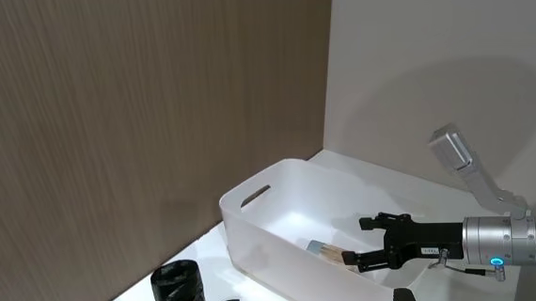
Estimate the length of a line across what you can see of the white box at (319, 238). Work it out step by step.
True span ~ 22.3 cm
Edge pixels: (289, 299), (351, 175)
Span in the image = sqrt((351 - 289)**2 + (299 - 175)**2) = 139 px
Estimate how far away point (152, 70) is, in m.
0.482
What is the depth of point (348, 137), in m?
0.905
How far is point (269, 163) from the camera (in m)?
0.779
